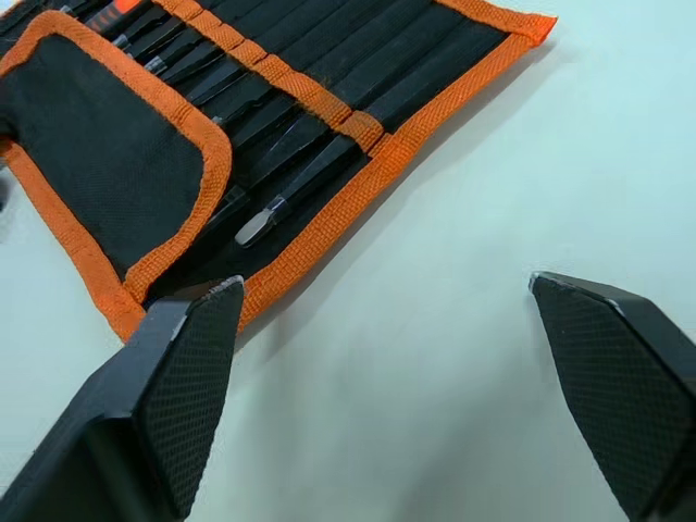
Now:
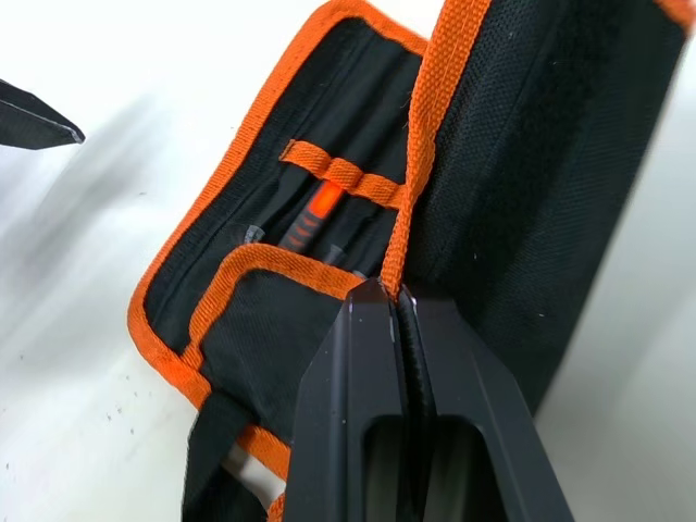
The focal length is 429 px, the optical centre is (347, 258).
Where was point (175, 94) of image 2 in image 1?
out of view
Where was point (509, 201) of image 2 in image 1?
out of view
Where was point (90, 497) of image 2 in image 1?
out of view
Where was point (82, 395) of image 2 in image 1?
out of view
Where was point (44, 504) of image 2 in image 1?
out of view
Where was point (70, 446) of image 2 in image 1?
out of view
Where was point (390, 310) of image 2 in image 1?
on the gripper
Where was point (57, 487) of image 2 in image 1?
out of view
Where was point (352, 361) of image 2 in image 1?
on the gripper
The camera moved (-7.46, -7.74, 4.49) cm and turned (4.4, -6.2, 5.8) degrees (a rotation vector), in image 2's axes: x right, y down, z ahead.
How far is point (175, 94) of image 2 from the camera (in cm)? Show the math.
In image 1: out of view, so can't triangulate
Depth by eye ≈ 22.4 cm
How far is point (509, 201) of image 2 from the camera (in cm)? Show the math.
In image 1: out of view, so can't triangulate
Depth by eye ≈ 10.6 cm
